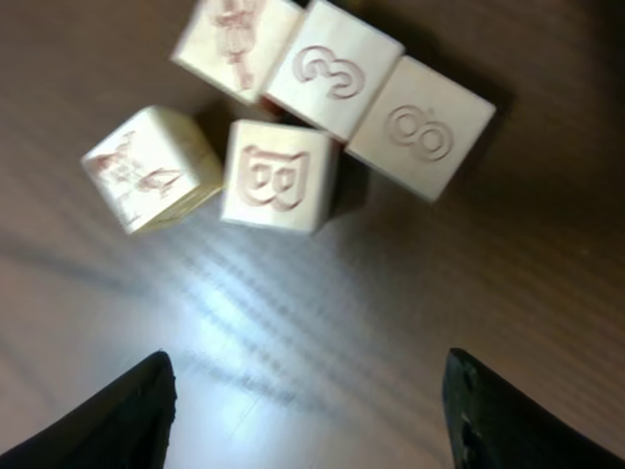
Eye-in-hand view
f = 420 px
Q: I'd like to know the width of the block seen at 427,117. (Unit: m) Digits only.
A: 0.029
